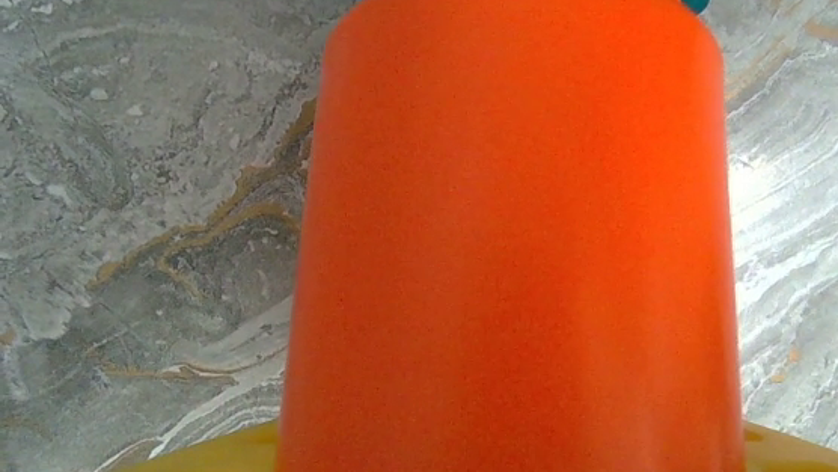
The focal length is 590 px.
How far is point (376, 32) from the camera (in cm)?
6.0
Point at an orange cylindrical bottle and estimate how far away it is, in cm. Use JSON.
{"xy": [510, 406], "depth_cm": 5.0}
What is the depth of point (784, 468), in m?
0.066
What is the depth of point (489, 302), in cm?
5.1
